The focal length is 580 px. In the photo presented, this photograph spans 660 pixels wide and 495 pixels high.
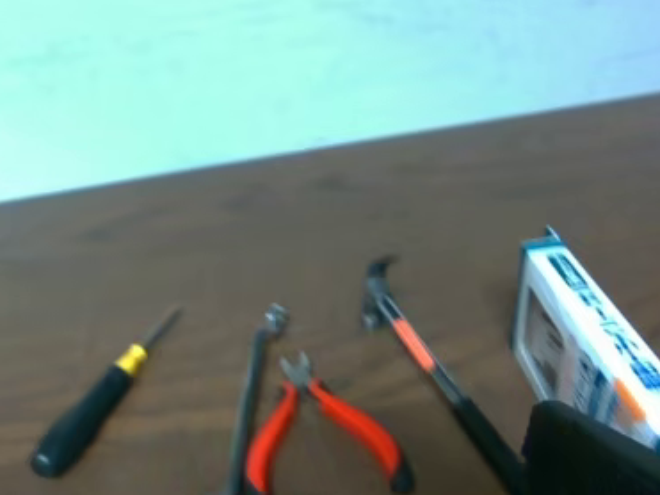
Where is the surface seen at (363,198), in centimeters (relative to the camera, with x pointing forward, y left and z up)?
(52.8, -2.8, 4.4)

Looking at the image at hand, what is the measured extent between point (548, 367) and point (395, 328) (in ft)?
0.293

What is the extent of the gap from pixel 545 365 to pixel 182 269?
0.885ft

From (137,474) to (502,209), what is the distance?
0.348 metres

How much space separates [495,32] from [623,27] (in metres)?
0.134

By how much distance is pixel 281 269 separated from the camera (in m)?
0.447

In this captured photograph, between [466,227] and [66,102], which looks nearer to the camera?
[466,227]

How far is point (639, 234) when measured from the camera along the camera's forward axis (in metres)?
0.458

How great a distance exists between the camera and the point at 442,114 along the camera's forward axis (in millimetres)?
633

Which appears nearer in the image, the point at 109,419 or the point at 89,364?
the point at 109,419

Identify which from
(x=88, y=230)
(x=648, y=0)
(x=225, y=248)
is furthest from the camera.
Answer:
(x=648, y=0)

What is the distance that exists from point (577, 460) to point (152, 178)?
56.4 centimetres

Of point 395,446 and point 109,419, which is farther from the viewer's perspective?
point 109,419

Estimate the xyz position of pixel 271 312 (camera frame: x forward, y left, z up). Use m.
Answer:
(0.393, 0.041, -0.044)

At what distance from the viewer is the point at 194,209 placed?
53.3 cm

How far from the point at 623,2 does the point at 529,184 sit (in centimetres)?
23.4

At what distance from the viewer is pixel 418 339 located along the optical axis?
0.357 metres

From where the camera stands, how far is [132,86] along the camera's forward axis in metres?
0.542

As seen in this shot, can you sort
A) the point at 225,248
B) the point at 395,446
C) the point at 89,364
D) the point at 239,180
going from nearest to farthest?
the point at 395,446 < the point at 89,364 < the point at 225,248 < the point at 239,180

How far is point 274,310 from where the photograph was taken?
1.289ft

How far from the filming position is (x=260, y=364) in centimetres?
36.4

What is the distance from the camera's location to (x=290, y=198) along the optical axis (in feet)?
1.761

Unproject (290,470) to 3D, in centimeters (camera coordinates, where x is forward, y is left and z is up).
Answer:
(30.1, 2.1, -11.6)
